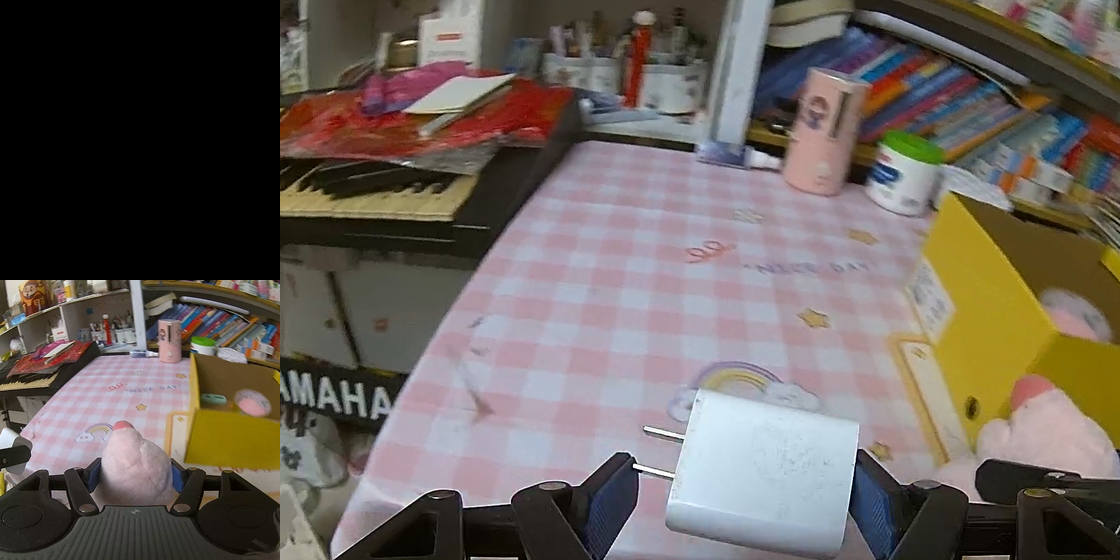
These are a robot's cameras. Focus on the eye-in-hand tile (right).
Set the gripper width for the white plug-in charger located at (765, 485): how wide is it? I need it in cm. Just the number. 4.5
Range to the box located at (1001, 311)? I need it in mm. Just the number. 332
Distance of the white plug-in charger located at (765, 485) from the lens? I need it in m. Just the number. 0.126
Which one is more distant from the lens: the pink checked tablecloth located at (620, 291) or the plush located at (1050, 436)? pink checked tablecloth
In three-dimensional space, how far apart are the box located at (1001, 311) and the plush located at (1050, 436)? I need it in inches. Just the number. 6.9
